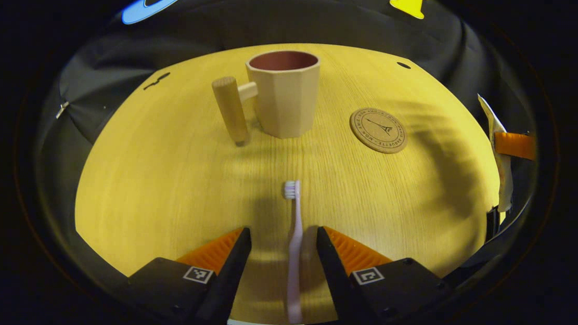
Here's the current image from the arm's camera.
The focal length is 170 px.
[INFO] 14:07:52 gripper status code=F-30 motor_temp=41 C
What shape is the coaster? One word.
Round
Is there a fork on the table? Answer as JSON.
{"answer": "no"}
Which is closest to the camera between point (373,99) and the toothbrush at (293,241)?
The toothbrush at (293,241)
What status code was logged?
The code is F-30
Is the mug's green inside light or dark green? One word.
Reddish
